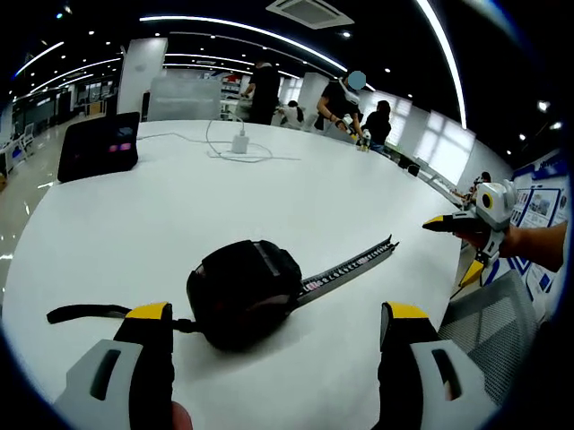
Would the point at [213, 226] be farther from the viewpoint than the point at [246, 100]? Write 1 for yes and 0 for no. -> 0
Next: the point at [248, 376] or the point at [215, 192], which is closer to the camera? -> The point at [248, 376]
I'd like the distance from the camera to the point at [321, 139]. Give it in cm. -> 120.0 centimetres
depth from camera for the point at [177, 184]
Give it in cm. -> 31.6 centimetres
How far into the scene is the point at [323, 228], counting from the camera (cm)? -> 31.9 centimetres
If I drew a straight line from the point at [323, 228] to the point at [248, 376], how long would it be (cm)? -> 25.3 centimetres
